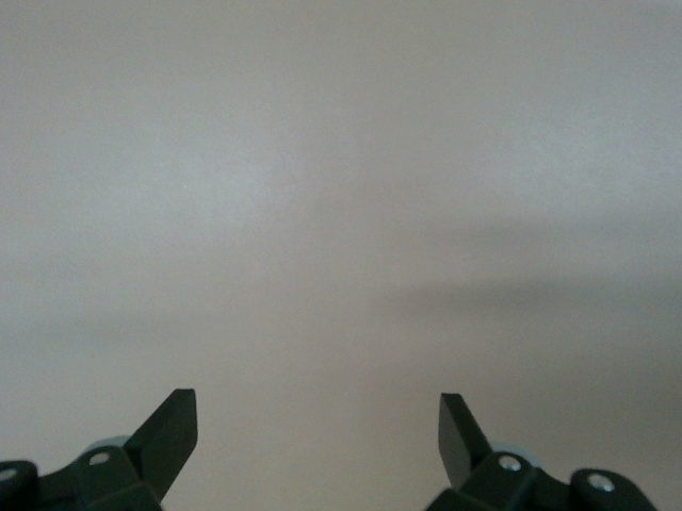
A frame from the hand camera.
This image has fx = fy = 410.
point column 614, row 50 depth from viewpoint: 49.4 cm.
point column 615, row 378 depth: 53.6 cm.
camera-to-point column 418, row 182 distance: 51.8 cm.
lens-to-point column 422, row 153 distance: 51.4 cm.
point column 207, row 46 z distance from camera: 50.9 cm.
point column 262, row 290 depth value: 53.9 cm.
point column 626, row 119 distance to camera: 50.2 cm.
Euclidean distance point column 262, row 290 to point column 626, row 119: 50.0 cm.
